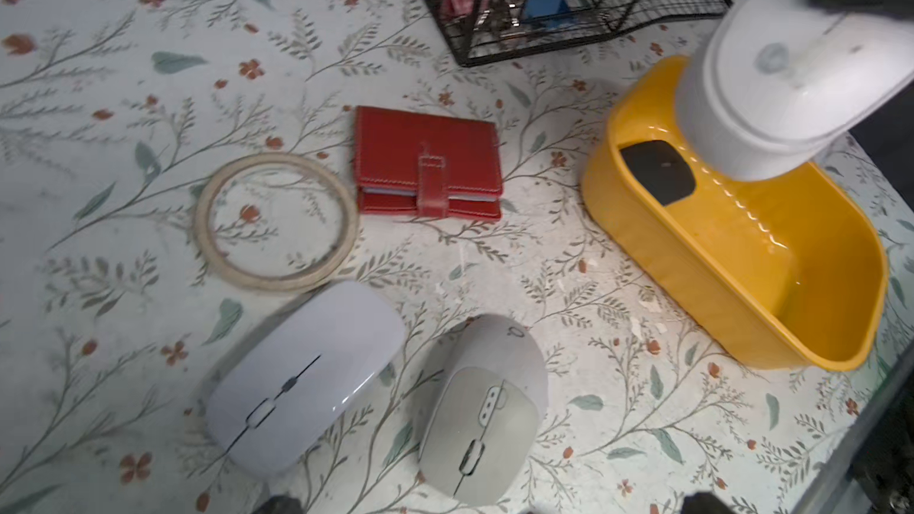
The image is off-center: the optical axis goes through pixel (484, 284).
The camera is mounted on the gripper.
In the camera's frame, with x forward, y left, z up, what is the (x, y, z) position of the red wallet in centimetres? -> [27.6, 4.2, 8.0]
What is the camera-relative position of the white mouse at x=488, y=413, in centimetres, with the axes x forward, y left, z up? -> [21.9, -0.1, -6.5]
